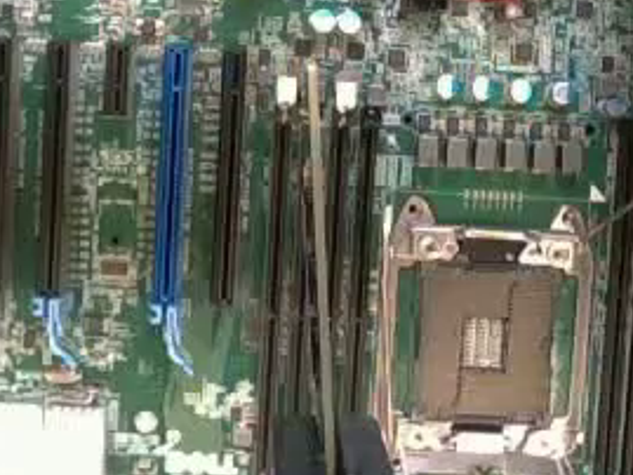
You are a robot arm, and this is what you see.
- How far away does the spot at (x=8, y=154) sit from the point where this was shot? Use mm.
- Around 312 mm
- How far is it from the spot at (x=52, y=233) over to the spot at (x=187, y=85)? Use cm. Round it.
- Around 7 cm
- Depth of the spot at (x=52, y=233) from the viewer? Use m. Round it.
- Around 0.32 m
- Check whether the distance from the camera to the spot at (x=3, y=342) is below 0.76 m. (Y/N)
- Y
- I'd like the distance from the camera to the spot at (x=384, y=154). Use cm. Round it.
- Around 33 cm
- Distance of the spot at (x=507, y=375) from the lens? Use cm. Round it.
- Around 35 cm
